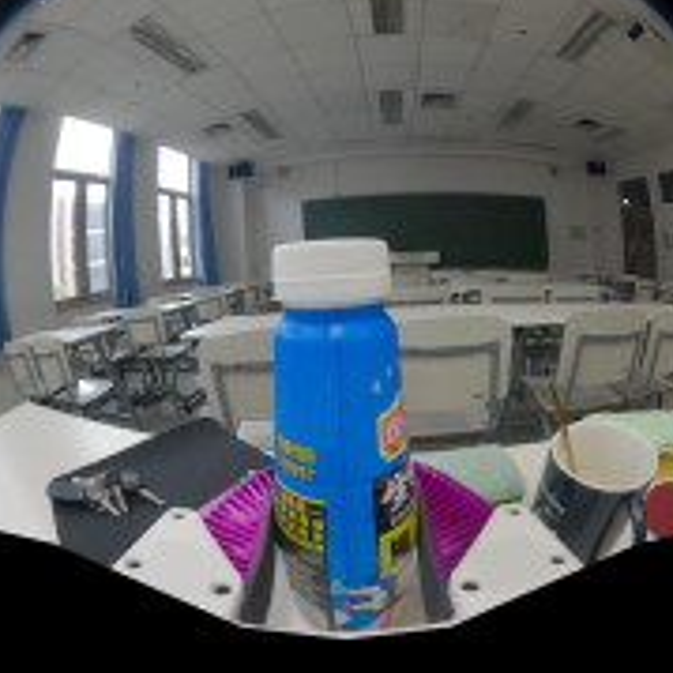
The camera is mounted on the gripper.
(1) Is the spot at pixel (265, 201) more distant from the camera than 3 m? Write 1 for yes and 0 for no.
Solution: 1
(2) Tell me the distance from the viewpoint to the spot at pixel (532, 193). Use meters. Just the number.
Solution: 5.53
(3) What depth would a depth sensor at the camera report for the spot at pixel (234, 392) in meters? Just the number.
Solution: 0.88
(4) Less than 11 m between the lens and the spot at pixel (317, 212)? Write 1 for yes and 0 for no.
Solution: 1
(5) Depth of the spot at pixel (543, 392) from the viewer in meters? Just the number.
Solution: 1.26
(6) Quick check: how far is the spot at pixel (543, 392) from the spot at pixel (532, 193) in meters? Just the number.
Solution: 6.24
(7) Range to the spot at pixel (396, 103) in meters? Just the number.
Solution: 3.55
